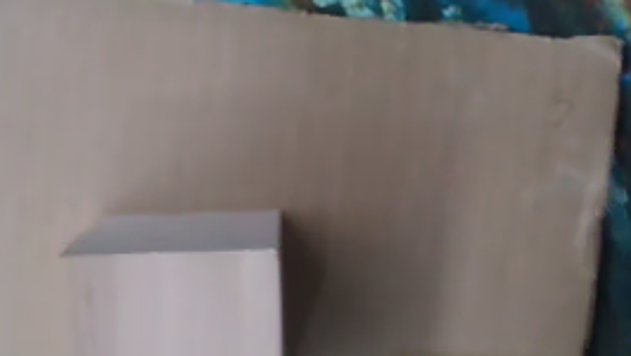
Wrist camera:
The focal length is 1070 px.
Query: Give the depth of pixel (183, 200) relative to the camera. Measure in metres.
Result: 0.346 metres or so.
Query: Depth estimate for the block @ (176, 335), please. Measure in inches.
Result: Estimated at 11.5 inches.
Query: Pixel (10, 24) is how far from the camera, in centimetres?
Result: Around 33.7 centimetres.
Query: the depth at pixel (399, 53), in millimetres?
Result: I'd estimate 341 millimetres.
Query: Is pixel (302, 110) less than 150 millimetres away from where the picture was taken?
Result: No
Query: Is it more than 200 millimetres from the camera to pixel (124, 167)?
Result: Yes
